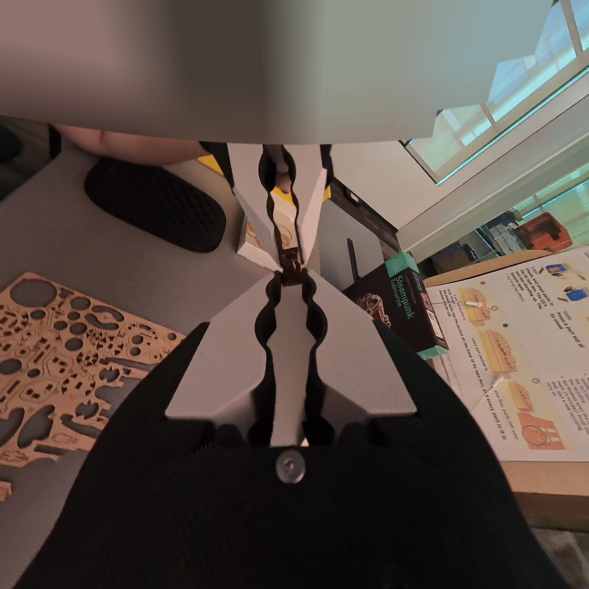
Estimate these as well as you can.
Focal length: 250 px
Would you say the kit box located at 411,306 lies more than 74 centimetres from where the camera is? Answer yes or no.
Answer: no
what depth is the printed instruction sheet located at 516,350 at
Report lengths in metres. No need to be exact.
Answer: 0.37 metres
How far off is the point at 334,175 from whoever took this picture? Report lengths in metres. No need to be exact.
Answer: 2.99 metres
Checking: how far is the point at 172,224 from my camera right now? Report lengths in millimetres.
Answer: 359 millimetres
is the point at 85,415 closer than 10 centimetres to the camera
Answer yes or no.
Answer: no
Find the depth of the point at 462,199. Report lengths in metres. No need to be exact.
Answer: 3.00 metres
